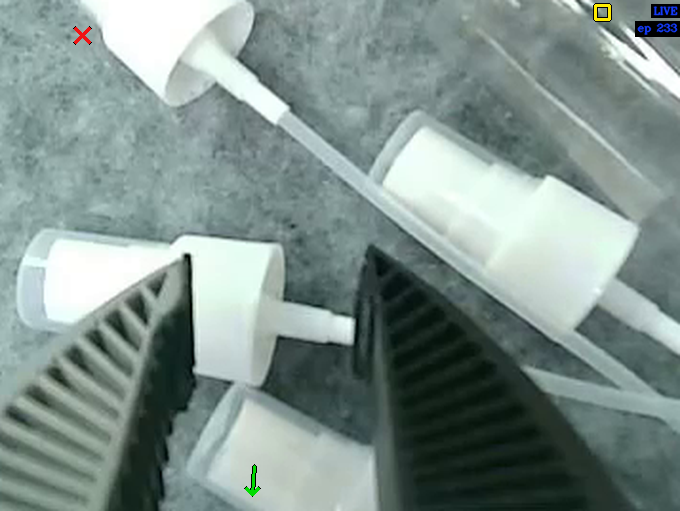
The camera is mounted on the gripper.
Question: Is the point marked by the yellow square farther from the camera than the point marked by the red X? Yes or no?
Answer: no

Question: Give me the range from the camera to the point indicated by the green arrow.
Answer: Close to 0.152 metres.

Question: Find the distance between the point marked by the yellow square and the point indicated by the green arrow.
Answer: Close to 0.106 metres.

